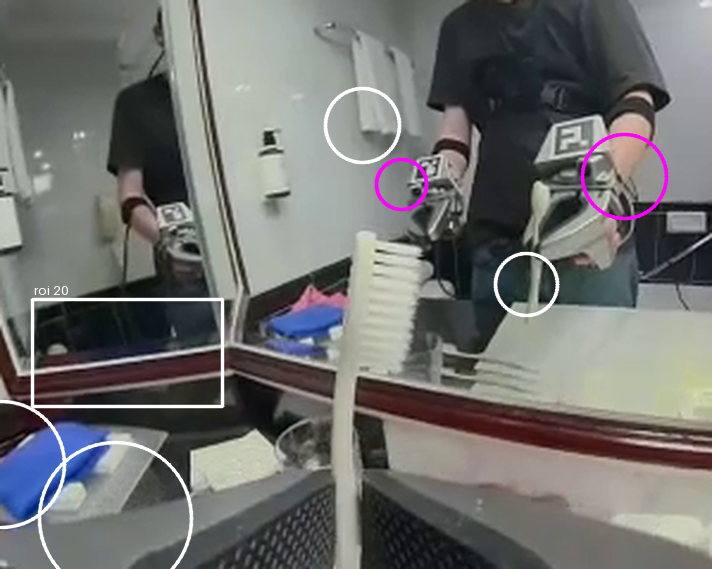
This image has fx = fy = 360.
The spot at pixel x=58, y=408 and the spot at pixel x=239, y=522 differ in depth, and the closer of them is the spot at pixel x=239, y=522.
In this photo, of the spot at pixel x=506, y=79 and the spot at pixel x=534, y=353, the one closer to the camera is the spot at pixel x=534, y=353.
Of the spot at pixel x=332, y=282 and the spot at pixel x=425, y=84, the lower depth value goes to the spot at pixel x=332, y=282.
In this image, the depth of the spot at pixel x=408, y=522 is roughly 8.2 cm.
